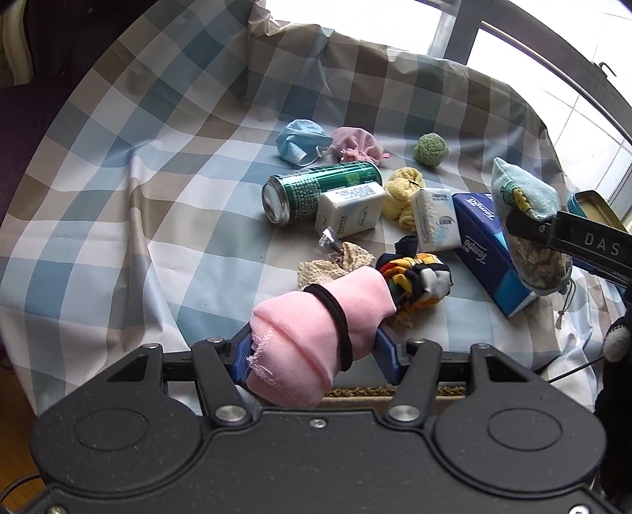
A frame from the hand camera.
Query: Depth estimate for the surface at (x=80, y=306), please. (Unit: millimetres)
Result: 213 mm
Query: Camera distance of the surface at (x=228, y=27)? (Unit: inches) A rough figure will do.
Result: 16 in
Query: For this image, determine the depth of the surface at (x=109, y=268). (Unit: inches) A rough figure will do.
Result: 10 in
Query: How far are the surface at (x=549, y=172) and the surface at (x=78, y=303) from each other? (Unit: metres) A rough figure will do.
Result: 0.90 m
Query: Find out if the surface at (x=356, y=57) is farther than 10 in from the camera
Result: yep
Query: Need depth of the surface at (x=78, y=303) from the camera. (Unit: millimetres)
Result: 213 mm
